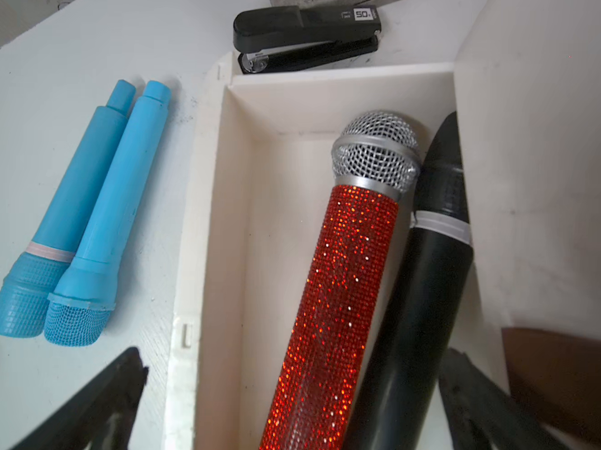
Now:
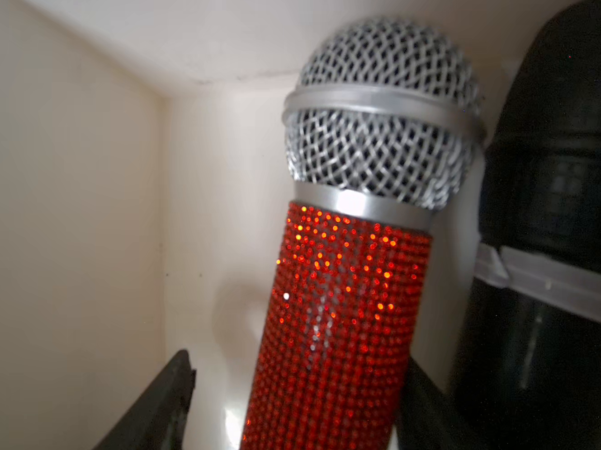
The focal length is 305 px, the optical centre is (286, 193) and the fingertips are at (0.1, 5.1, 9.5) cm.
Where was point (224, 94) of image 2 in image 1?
[289, 140]
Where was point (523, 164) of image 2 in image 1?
[434, 174]
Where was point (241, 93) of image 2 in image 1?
[298, 141]
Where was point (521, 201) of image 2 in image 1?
[430, 191]
